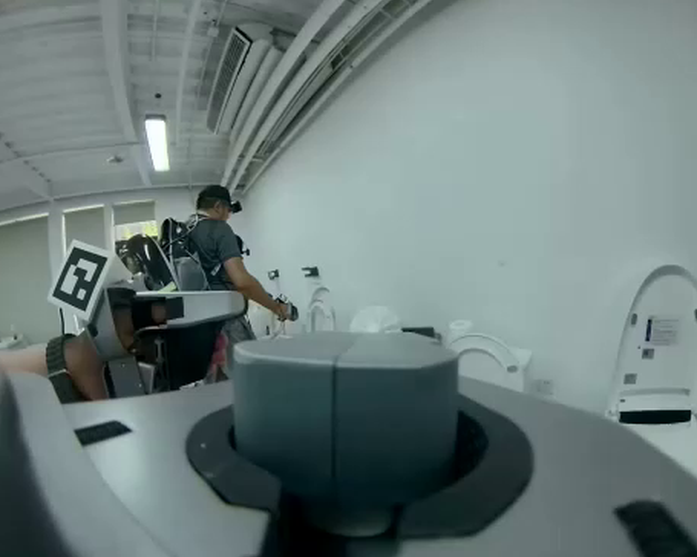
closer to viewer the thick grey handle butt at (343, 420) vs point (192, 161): The thick grey handle butt at (343, 420).
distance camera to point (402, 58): 3.5ft.
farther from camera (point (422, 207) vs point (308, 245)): Point (308, 245).
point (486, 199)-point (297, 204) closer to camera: Point (486, 199).
